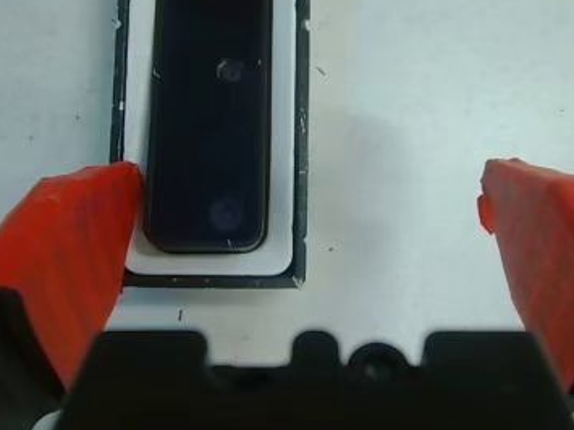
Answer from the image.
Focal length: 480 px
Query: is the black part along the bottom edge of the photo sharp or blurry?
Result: it's blurry and out of focus.
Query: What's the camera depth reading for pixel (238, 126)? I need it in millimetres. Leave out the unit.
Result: 124
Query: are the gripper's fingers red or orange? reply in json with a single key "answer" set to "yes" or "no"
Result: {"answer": "yes"}
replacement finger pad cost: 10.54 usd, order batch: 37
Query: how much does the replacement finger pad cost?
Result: 10.54 usd
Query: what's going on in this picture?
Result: a gripper with red-orange fingers is open over a pale, scuffed surface, with its left finger next to a dark, glossy rectangular object sitting in a white tray-like piece with a black edge.
